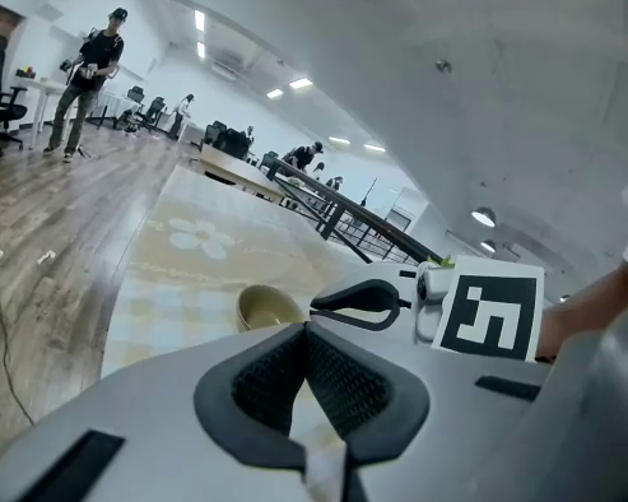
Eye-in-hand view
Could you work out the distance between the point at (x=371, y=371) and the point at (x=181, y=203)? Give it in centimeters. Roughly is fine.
Close to 67 centimeters.
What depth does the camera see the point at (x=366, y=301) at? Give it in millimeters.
Estimated at 209 millimeters.
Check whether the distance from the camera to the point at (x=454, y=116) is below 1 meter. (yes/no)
no
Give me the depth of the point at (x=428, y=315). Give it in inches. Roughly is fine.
That's 6 inches.
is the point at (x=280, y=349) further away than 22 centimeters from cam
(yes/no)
no
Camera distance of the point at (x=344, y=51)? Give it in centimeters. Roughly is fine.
168 centimeters, roughly.
